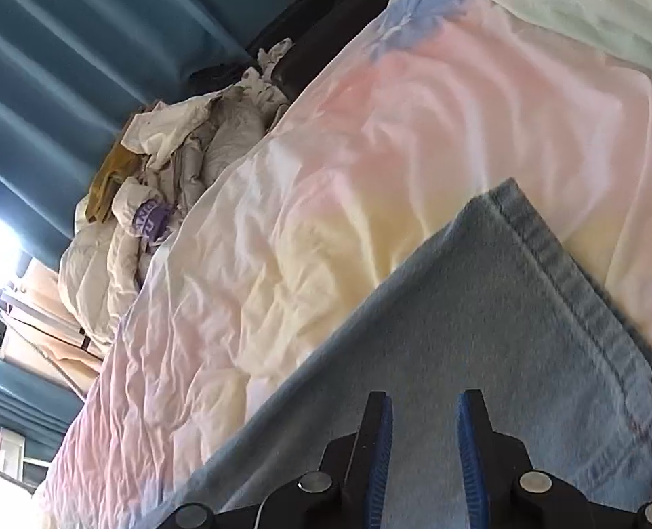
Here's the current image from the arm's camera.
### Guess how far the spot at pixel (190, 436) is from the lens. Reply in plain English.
From the lens, the spot at pixel (190, 436) is about 0.391 m away.

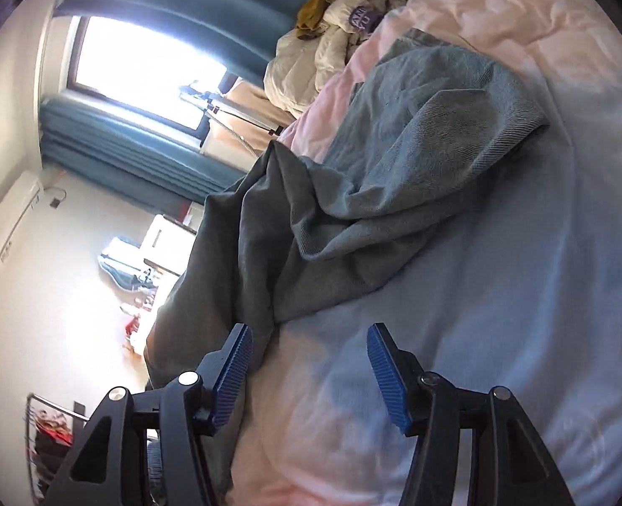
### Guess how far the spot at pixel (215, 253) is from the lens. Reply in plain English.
From the lens, the spot at pixel (215, 253) is about 0.233 m away.

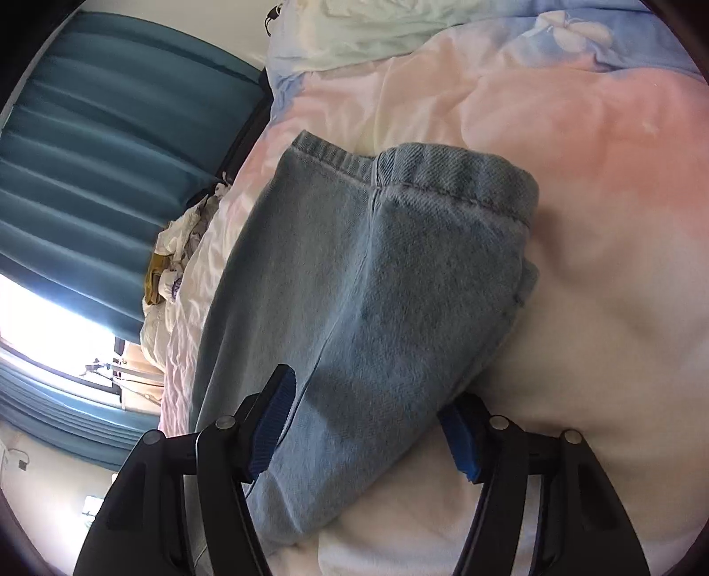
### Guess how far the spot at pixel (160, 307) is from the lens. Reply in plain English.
From the lens, the spot at pixel (160, 307) is about 1.051 m away.

